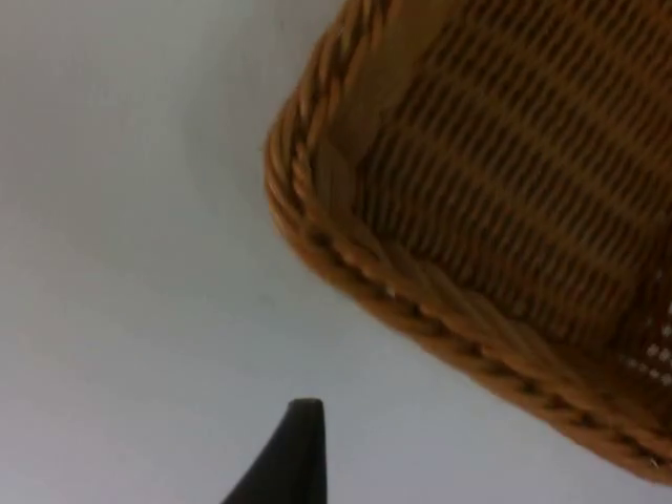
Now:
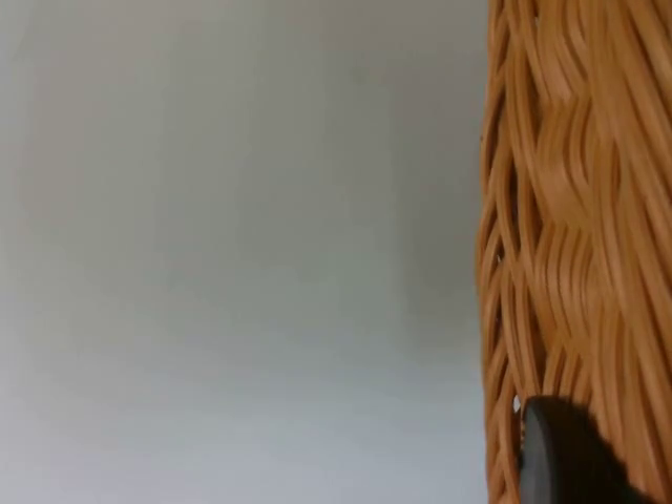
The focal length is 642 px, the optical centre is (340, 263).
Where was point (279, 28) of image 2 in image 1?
[143, 383]
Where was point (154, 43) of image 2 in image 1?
[28, 449]
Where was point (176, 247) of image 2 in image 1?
out of view
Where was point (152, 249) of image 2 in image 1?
out of view
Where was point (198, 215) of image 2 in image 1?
out of view
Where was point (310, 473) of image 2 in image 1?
out of view
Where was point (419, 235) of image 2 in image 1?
out of view
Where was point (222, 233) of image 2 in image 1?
out of view
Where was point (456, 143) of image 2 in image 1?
[360, 412]
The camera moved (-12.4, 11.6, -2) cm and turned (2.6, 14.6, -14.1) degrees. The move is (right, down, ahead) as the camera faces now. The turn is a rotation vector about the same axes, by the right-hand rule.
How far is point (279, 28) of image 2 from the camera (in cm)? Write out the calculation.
Same point in image 1: (143, 383)
Lens distortion: small
Without the rotation = (143, 383) rotated by (-2.6, -14.6, 14.1) degrees = (-89, 350)
Disparity in x = -89 - 279 = -368 px
Pixels from centre = -89 - 340 = -429 px
Depth = (focal length * move right - pixels from centre * move ahead) / disparity = (642 * (-12.4) - (-429) * (-2)) / (-368) = (-7960.8 - 858) / (-368) = -8818.8 / (-368) = 24.0 cm
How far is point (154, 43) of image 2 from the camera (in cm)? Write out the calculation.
Same point in image 1: (28, 449)
Lens distortion: small
Without the rotation = (28, 449) rotated by (-2.6, -14.6, 14.1) degrees = (-265, 398)
Disparity in x = -265 - 154 = -419 px
Pixels from centre = -265 - 340 = -605 px
Depth = (focal length * move right - pixels from centre * move ahead) / disparity = (642 * (-12.4) - (-605) * (-2)) / (-419) = (-7960.8 - 1210) / (-419) = -9170.8 / (-419) = 21.9 cm
